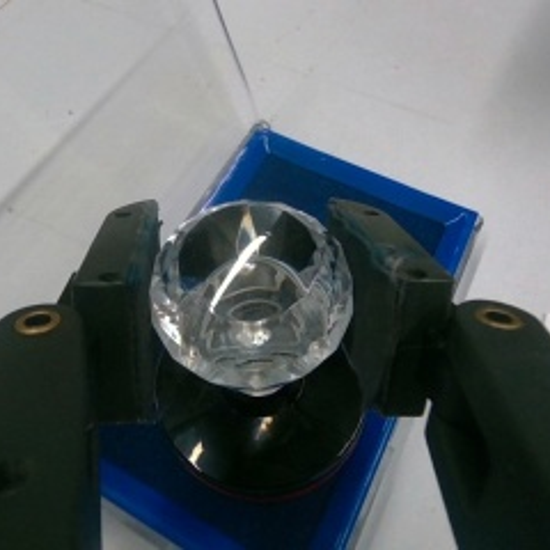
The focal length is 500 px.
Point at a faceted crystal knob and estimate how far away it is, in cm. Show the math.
Location: (283, 335)
Edge pixels: (164, 338), (340, 250)
Apparent size = √((340 - 164)² + (338 - 250)²) = 197 px
Real size ≈ 3.8 cm
Depth = focal length × real size / apparent size = 500 × 3.8 / 197 = 9.6 cm
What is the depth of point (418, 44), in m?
0.229
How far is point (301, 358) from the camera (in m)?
0.092
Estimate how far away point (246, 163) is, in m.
0.175
